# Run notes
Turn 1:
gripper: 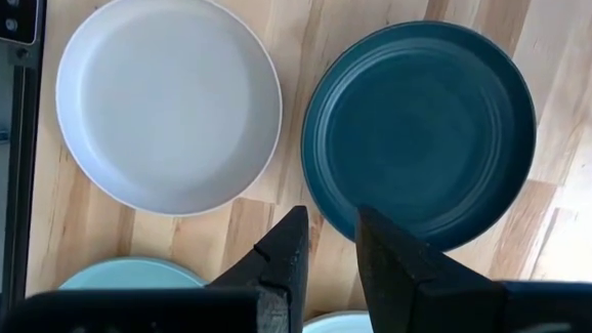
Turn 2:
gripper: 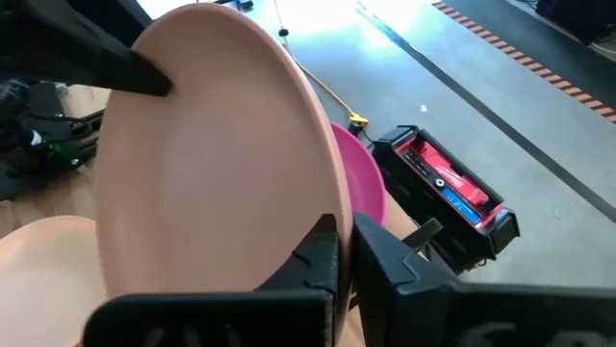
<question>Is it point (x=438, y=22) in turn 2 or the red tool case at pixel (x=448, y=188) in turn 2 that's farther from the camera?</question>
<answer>I'd go with point (x=438, y=22) in turn 2.</answer>
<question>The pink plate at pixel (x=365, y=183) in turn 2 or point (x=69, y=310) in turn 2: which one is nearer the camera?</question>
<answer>The pink plate at pixel (x=365, y=183) in turn 2, it seems.</answer>
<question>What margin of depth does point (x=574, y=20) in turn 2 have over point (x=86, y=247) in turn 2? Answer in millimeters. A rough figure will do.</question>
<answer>Something like 1693 millimeters.</answer>
